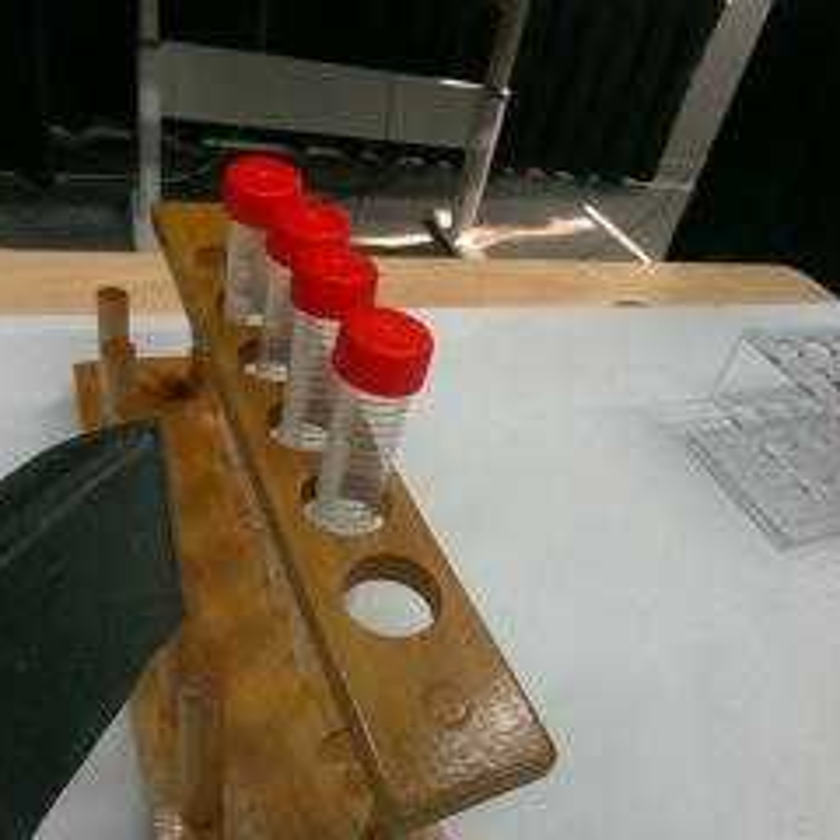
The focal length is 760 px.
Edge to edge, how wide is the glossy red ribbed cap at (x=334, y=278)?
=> Best guess: 0.019 m.
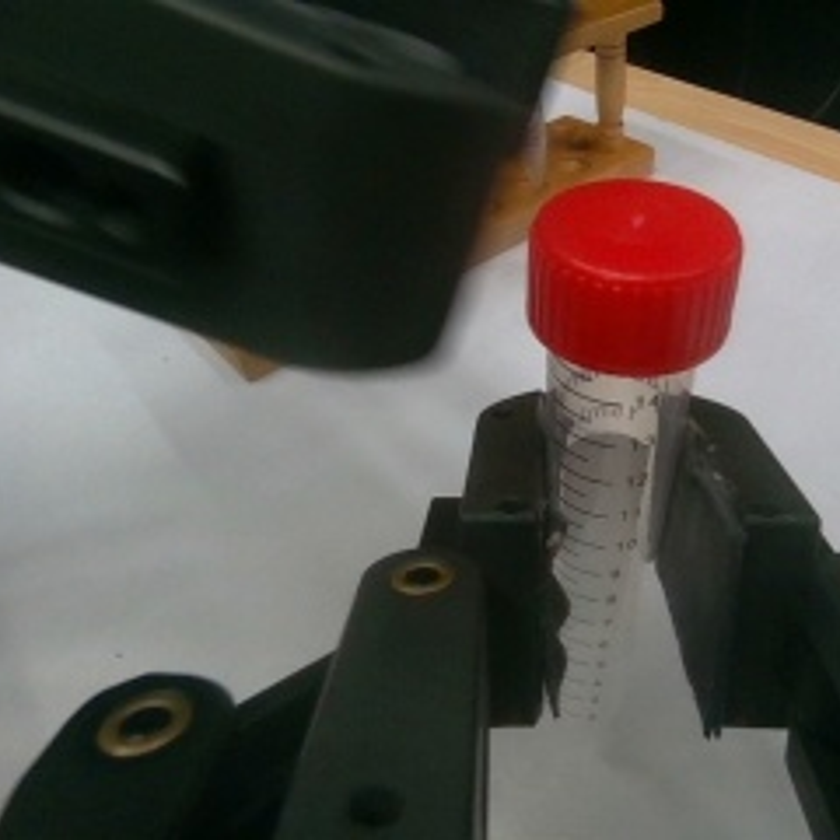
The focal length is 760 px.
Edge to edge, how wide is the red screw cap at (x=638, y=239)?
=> Best guess: 0.017 m.
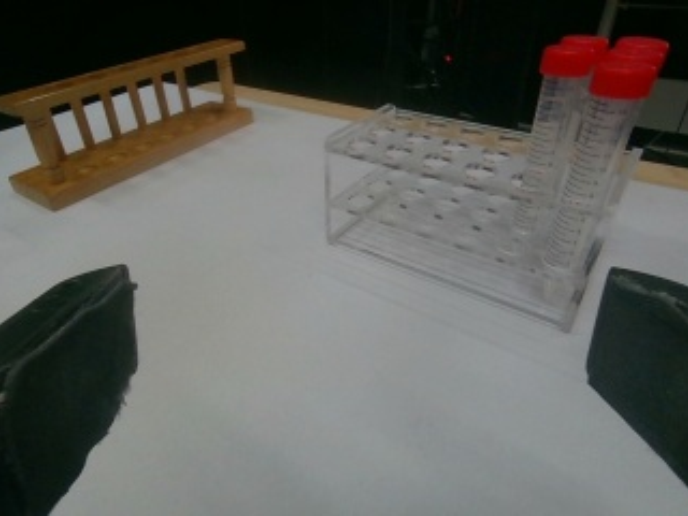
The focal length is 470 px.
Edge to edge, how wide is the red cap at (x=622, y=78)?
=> Best guess: 0.015 m.
